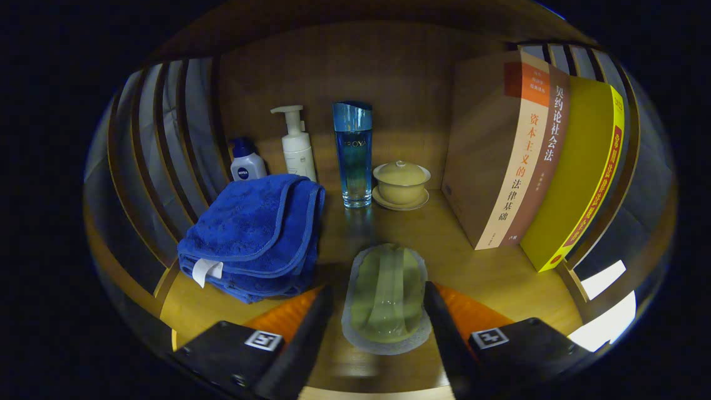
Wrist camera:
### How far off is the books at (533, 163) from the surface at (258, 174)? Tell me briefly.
That's roughly 404mm.

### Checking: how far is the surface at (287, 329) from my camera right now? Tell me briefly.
Depth: 82mm.

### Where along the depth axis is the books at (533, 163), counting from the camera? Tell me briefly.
I'd say 151mm.

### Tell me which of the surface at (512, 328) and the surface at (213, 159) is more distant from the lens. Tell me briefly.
Looks like the surface at (213, 159).

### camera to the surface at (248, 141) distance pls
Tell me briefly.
I'd estimate 326mm.

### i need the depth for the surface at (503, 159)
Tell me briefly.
166mm, roughly.

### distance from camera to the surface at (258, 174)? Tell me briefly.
337mm or so.

